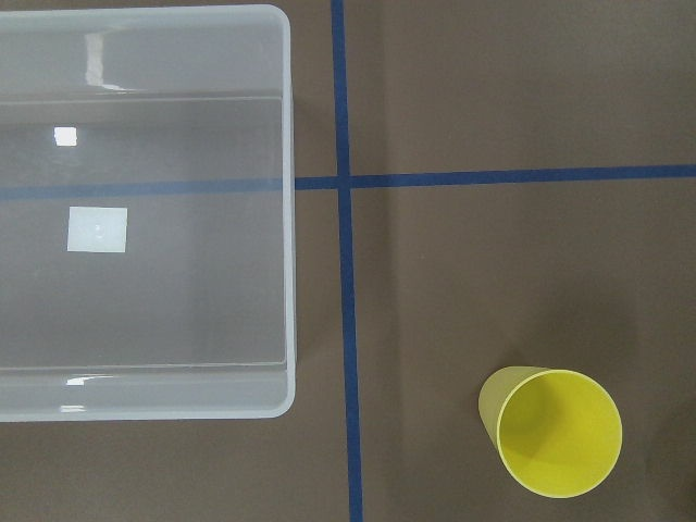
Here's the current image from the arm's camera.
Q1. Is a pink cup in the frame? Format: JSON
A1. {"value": false}

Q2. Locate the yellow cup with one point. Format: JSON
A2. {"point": [557, 432]}

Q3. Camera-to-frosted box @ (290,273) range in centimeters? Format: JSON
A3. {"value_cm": 29.8}

